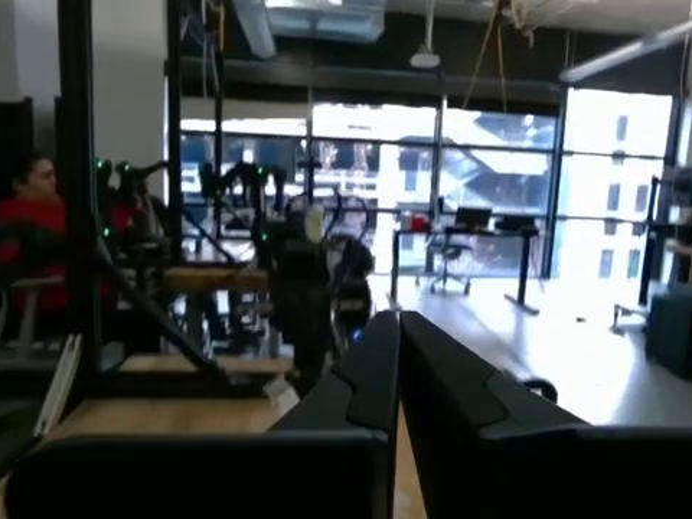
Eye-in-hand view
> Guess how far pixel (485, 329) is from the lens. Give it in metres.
3.65 m.
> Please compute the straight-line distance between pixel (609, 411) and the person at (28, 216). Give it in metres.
2.98 m.
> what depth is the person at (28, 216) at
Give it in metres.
2.12 m.
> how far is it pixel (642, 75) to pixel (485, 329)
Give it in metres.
3.12 m.
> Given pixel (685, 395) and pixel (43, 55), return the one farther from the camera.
Pixel (43, 55).
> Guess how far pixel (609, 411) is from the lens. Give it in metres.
2.41 m.
